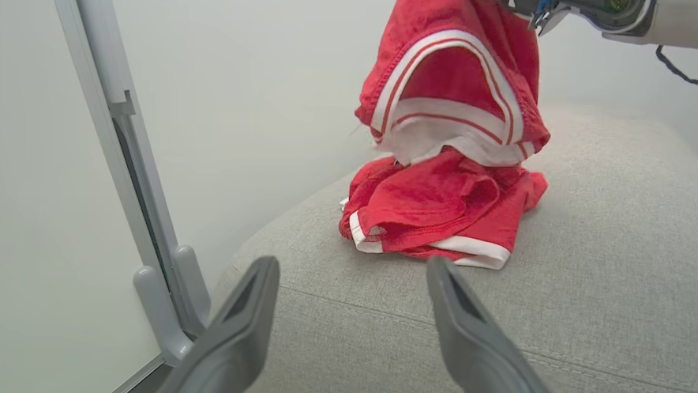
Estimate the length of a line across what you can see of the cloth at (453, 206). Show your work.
Real size ≈ 16.0 cm
Edges: (349, 192), (521, 216)
Apparent size = √((521 - 349)² + (216 - 192)²) = 174 px
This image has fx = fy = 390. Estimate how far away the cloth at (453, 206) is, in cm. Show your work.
Distance = focal length · real size / apparent size = 390 · 16.0 / 174 = 35.9 cm
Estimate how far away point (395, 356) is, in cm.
30.5
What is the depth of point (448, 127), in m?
0.346
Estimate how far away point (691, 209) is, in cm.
37.7
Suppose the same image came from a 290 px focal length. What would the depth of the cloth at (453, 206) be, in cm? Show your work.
Distance = focal length · real size / apparent size = 290 · 16.0 / 174 = 26.7 cm
